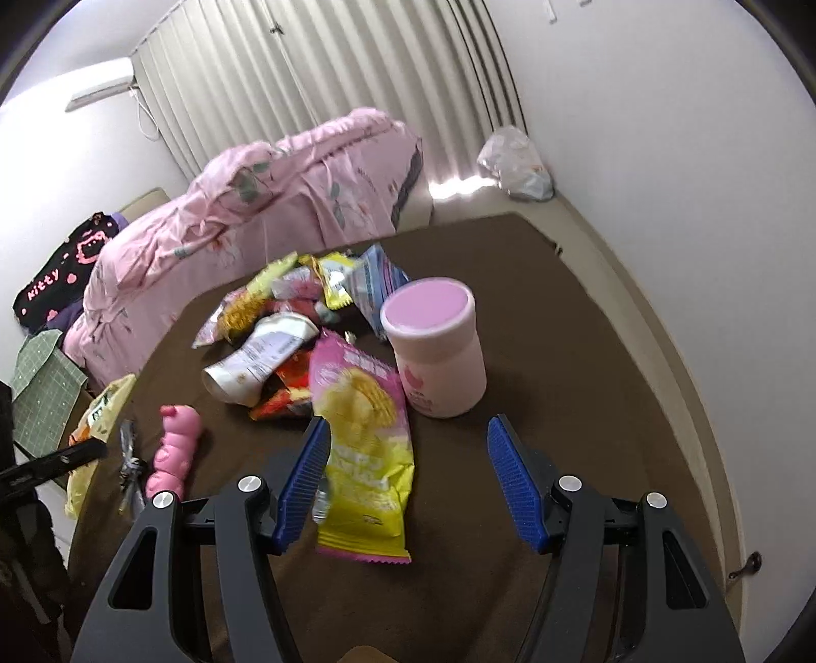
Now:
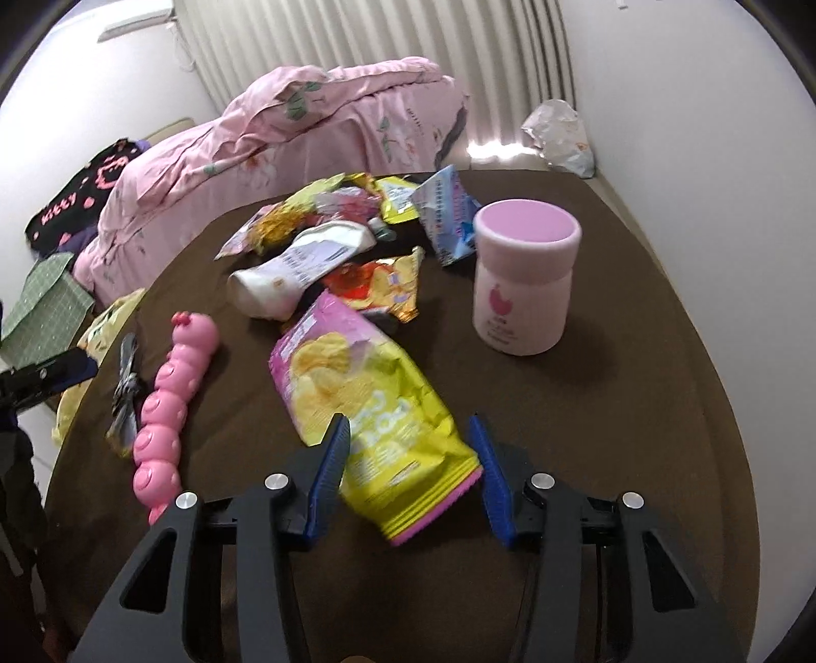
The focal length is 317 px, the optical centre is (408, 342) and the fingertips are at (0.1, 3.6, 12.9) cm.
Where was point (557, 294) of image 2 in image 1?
[468, 360]
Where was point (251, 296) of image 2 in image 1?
[221, 389]
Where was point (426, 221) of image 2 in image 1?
[359, 304]
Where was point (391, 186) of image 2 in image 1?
[332, 268]
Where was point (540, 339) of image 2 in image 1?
[459, 402]
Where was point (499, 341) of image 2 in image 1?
[423, 409]
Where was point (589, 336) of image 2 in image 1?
[515, 388]
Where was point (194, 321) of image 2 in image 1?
[179, 412]
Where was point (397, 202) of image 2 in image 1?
[336, 286]
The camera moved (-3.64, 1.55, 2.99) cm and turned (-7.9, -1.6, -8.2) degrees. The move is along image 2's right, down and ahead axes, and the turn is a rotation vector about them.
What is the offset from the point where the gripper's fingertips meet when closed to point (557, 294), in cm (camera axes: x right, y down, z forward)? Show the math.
Same point in image 1: (468, 360)
Lens distortion: too large to triangulate
Depth ≈ 13.6 cm
Right of the camera ≈ 7.0 cm
Down from the camera ≈ -2.2 cm
Offset = (right, down, depth) - fingertips = (7.0, -2.2, 13.6) - (0.1, 3.6, 12.9) = (6.9, -5.8, 0.7) cm
Between the fingers? no
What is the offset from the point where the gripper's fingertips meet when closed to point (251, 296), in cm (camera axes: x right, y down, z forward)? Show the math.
Same point in image 1: (221, 389)
Lens distortion: too large to triangulate
Depth ≈ 17.7 cm
Right of the camera ≈ -9.7 cm
Down from the camera ≈ -2.8 cm
Offset = (right, down, depth) - fingertips = (-9.7, -2.8, 17.7) - (0.1, 3.6, 12.9) = (-9.8, -6.4, 4.8) cm
Between the fingers? no
